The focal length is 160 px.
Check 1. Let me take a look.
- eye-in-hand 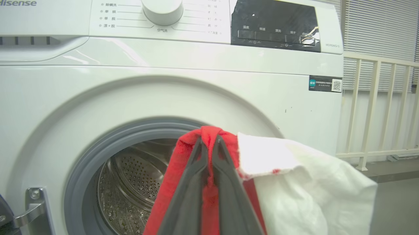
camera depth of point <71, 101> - 0.218 m.
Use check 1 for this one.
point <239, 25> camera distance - 0.225 m.
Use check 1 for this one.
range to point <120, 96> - 0.235 m.
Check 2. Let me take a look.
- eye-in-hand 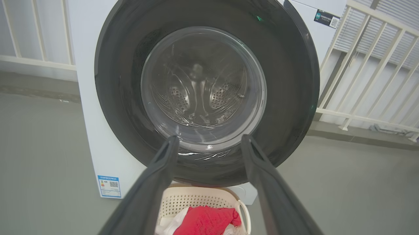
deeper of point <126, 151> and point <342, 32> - Point <342, 32>.
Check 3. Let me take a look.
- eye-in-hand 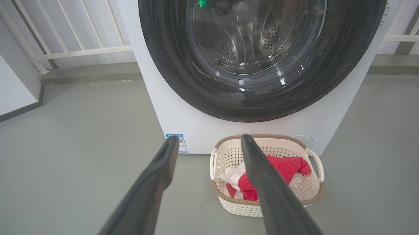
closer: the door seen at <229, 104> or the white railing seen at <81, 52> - The door.
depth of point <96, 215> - 0.549 m.
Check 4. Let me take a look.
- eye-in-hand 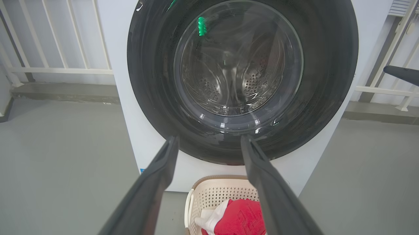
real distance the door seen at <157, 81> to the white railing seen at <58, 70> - 1.476 m.
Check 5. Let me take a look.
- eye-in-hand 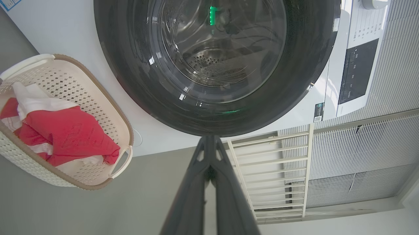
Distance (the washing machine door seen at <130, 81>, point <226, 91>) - 0.253 m.
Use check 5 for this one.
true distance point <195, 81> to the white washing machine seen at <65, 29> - 0.343 m.
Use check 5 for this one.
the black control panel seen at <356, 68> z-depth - 0.392 m.
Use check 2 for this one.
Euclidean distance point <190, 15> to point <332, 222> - 0.995 m.
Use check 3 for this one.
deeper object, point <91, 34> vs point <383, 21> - Point <91, 34>.
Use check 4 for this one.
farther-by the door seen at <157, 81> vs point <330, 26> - 0.097 m.
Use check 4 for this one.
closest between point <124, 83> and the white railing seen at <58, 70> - Point <124, 83>.
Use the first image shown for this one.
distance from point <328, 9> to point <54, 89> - 0.420 m.
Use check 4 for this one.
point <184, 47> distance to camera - 0.379 m.
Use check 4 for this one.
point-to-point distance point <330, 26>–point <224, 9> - 0.206 m.
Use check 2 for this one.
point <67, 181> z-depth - 0.644 m.
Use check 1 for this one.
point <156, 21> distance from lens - 0.214 m.
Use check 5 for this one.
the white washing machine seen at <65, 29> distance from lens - 0.366 m.
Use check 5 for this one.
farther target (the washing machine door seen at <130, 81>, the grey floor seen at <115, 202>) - The grey floor.
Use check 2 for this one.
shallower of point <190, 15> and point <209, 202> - Point <190, 15>.
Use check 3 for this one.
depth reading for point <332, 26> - 0.319 m.
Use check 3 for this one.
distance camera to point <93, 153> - 0.787 m.
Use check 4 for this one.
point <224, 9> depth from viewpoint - 0.319 m.
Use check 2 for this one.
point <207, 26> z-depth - 0.343 m.
